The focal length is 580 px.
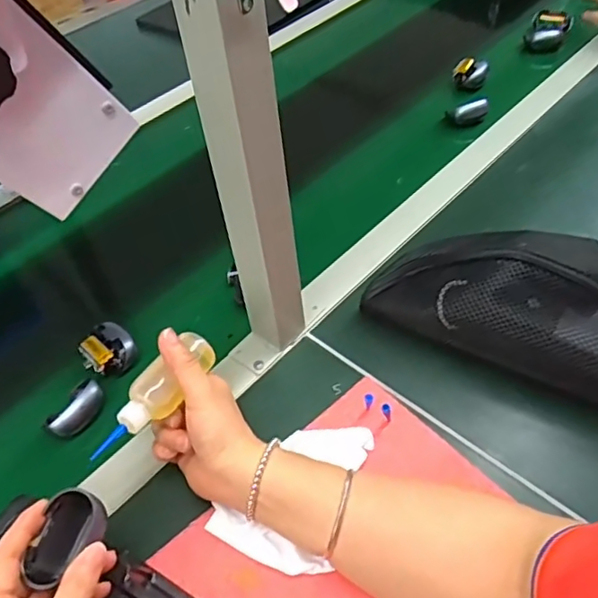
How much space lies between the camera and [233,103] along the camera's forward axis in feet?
1.13

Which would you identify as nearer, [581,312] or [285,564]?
[285,564]

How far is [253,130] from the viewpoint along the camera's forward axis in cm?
36.5

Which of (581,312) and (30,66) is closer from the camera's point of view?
(30,66)

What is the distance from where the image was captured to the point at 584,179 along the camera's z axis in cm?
63.0

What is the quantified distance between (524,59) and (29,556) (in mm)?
844

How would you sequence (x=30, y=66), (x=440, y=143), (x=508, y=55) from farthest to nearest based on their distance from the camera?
(x=508, y=55) > (x=440, y=143) > (x=30, y=66)

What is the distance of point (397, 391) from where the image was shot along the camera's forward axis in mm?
498

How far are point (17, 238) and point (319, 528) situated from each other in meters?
0.57

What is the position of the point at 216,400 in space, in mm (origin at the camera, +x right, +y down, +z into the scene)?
(-60, 73, 418)

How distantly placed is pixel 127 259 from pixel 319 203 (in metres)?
0.32

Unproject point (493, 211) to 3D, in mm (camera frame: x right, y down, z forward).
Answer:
(219, -99, 649)

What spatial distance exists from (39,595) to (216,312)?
29.0 centimetres

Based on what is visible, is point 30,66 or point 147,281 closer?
point 30,66

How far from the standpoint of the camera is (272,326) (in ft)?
1.68

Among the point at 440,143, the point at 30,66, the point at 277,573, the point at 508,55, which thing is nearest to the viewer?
the point at 30,66

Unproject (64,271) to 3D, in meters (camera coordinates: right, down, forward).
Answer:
(-0.346, -0.040, 0.850)

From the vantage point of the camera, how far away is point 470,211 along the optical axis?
65.5 centimetres

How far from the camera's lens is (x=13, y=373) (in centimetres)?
85.3

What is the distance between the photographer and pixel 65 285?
0.86 meters

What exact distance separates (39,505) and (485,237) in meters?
0.41

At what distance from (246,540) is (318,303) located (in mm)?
234

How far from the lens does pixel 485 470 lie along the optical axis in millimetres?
445
